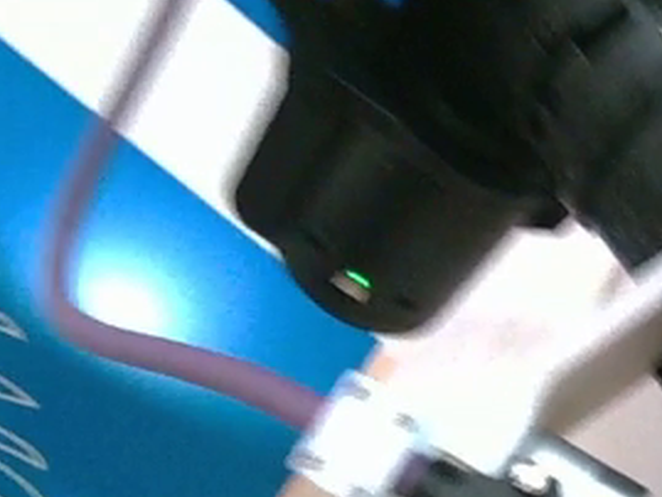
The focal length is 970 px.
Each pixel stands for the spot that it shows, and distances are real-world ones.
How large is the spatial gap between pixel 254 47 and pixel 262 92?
0.033 meters

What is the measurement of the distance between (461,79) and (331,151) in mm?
37

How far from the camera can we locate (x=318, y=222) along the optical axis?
0.814 ft

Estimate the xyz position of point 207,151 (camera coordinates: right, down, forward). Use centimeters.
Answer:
(-7.7, -6.3, 65.6)

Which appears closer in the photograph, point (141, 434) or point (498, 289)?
point (141, 434)

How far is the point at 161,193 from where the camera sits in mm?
637

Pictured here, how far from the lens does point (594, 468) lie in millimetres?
160

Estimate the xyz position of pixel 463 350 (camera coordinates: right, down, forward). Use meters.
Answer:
(0.095, 0.073, 0.683)

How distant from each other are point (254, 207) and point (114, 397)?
0.365 m

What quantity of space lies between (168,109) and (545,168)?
0.460 m

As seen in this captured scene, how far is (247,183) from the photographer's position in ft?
0.843

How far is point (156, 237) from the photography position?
62.9 centimetres

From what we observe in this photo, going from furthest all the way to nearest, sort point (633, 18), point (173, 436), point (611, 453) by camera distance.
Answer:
point (173, 436) → point (611, 453) → point (633, 18)

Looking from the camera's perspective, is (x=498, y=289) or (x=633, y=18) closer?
(x=633, y=18)

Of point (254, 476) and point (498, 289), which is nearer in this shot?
point (254, 476)

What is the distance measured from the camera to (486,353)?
0.688 m

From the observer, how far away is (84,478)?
576mm

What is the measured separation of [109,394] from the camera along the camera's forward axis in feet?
1.946

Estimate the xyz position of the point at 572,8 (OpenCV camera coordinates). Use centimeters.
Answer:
(4.7, -4.7, 18.6)

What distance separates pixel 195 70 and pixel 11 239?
164 millimetres

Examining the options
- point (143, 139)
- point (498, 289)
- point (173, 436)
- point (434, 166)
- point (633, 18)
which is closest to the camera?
point (633, 18)

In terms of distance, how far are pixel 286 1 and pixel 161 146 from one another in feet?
1.457

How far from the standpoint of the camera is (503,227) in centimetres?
23.5
